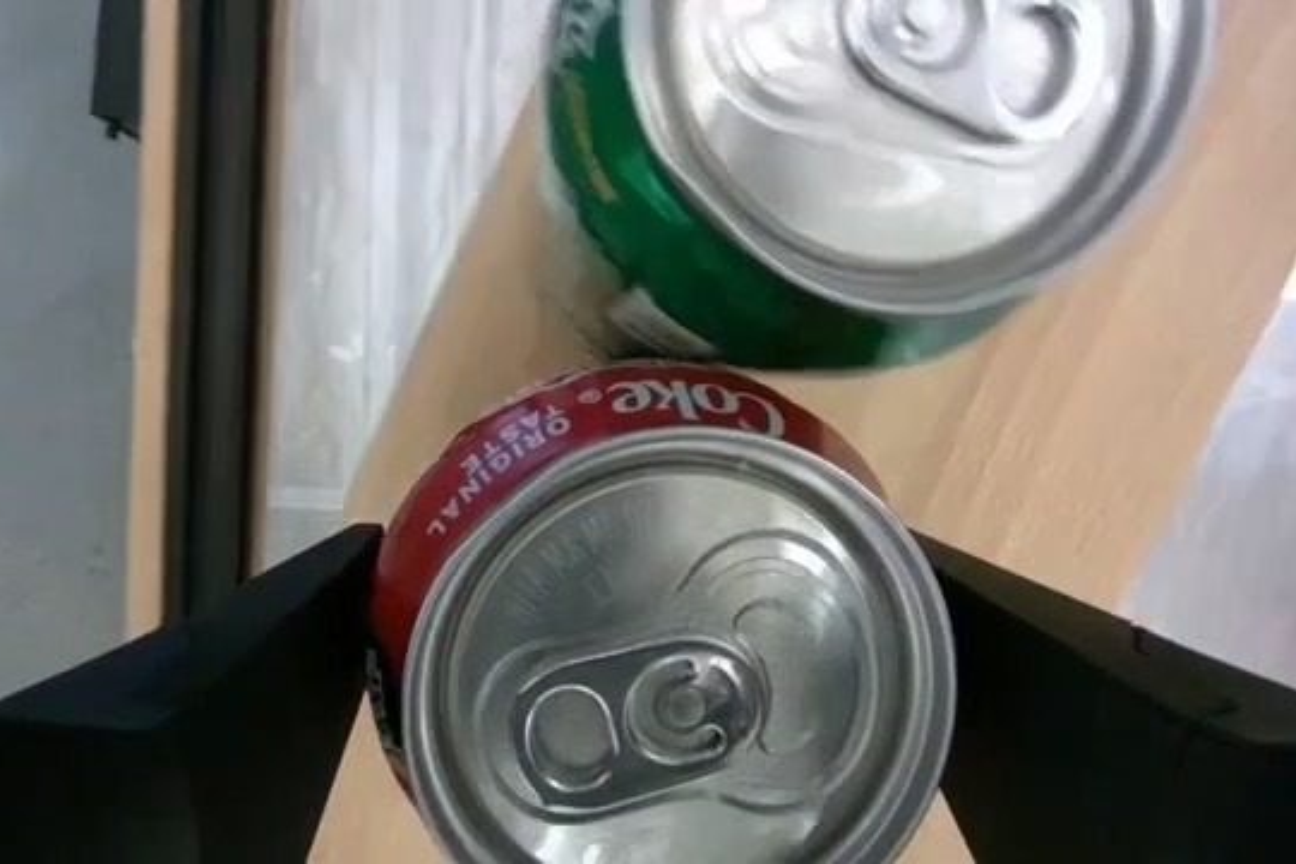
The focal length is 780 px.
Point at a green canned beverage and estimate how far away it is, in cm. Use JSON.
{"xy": [841, 164], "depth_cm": 6.9}
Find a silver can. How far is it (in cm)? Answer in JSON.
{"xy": [682, 687], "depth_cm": 7.8}
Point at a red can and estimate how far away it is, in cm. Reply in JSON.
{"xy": [608, 404], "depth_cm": 8.4}
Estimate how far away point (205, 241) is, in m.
0.221
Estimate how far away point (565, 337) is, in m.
0.191
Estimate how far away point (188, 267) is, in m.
0.220
